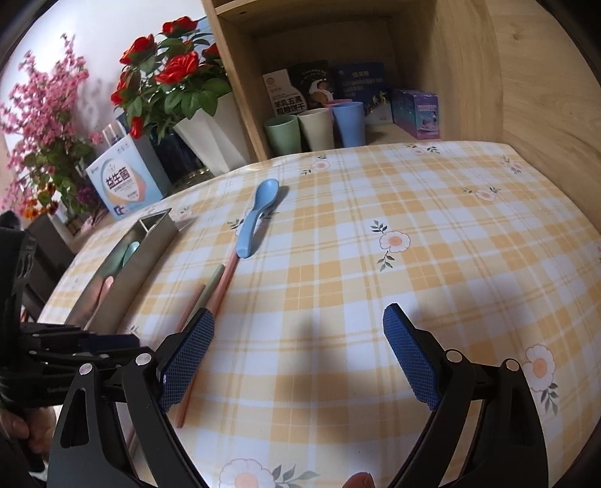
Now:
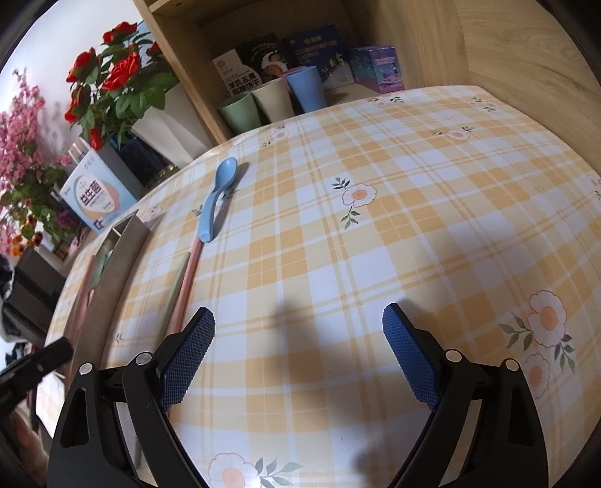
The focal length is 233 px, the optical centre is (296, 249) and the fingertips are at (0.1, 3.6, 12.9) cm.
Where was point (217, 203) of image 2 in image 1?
[257, 222]
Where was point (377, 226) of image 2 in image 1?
[409, 272]
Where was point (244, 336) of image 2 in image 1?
[277, 354]
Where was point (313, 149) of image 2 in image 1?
[353, 187]
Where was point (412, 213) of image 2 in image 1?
[439, 265]
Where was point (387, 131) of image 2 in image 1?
[423, 182]
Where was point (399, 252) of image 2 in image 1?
[425, 299]
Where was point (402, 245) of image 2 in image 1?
[428, 293]
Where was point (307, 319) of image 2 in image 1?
[339, 346]
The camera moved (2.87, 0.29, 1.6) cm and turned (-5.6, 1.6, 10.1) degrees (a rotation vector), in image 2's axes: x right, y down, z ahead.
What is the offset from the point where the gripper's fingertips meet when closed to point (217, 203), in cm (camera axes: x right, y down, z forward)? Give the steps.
In image 1: (257, 222)
Lens distortion: too large to triangulate
Depth by eye ≈ 27.8 cm
Right of the camera ≈ -10.0 cm
Down from the camera ≈ -5.8 cm
Offset = (right, down, depth) − fingertips = (-10.0, -5.8, 27.8) − (0.1, 3.6, 12.9) = (-10.1, -9.4, 14.9) cm
Between the fingers? no
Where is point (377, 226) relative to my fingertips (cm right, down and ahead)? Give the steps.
In image 1: (409, 272)
Lens distortion: too large to triangulate
Depth by eye ≈ 16.3 cm
Right of the camera ≈ 6.0 cm
Down from the camera ≈ -1.7 cm
Offset = (right, down, depth) − fingertips = (6.0, -1.7, 16.3) − (0.1, 3.6, 12.9) = (5.9, -5.3, 3.4) cm
Between the fingers? no
